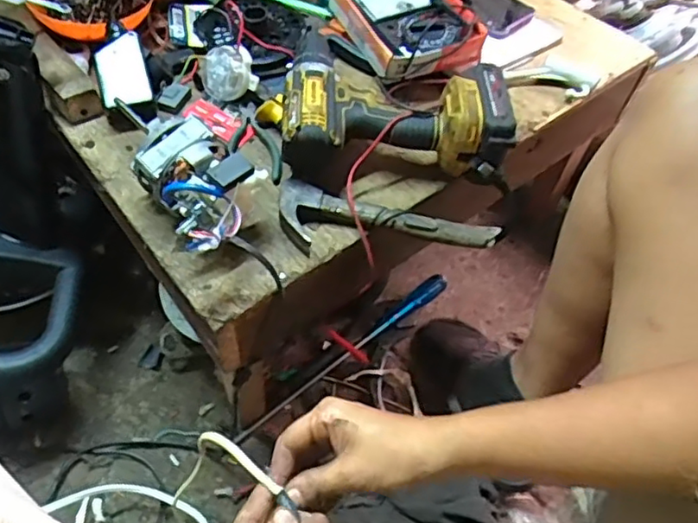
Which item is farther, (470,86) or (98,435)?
(98,435)

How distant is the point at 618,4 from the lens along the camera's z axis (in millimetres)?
1000

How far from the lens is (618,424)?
416 millimetres

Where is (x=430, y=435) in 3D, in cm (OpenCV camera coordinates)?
(5.4, 11.7, 44.1)

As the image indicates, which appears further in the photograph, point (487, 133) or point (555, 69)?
point (555, 69)

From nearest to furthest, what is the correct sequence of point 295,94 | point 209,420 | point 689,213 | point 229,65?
point 689,213
point 295,94
point 229,65
point 209,420

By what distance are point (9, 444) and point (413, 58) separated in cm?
66.4

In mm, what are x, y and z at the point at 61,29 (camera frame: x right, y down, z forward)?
(-332, -268, 680)

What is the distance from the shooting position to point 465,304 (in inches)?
37.44

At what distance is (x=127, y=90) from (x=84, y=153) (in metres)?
0.081

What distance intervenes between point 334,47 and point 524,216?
0.423 m

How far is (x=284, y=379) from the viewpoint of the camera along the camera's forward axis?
2.813 feet

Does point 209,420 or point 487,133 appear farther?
point 209,420

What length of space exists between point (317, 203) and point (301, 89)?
11.4 centimetres

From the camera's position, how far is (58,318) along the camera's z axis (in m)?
0.689

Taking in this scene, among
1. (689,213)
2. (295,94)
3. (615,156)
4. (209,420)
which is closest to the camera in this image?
(689,213)

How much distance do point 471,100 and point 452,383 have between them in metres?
0.393

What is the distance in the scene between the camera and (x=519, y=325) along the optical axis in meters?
0.941

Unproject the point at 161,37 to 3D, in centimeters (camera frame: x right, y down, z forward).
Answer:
(-22.8, -27.2, 72.8)

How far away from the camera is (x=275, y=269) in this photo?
0.564m

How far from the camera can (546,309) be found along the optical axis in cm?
63.6

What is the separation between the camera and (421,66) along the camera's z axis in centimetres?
69.4

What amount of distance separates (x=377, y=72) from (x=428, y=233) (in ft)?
0.720
